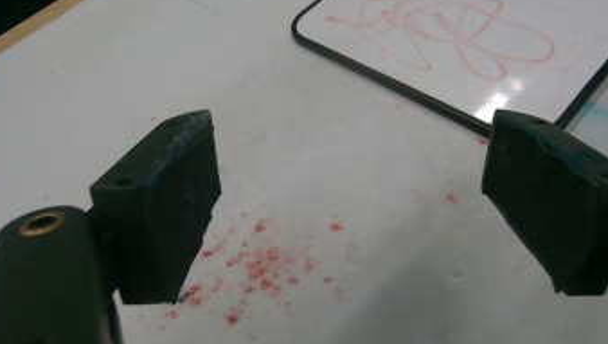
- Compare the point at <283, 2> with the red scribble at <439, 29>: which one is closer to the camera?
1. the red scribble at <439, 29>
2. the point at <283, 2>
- 1. the red scribble at <439, 29>
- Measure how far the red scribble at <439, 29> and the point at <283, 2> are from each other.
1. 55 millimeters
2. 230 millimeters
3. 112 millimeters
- 3. 112 millimeters
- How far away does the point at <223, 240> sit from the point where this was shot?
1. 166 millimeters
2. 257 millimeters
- 1. 166 millimeters
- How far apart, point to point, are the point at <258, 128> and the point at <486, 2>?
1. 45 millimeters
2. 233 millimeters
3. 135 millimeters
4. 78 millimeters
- 3. 135 millimeters
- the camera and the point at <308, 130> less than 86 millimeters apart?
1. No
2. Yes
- 1. No
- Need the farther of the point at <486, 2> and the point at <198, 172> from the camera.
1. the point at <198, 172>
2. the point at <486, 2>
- 2. the point at <486, 2>
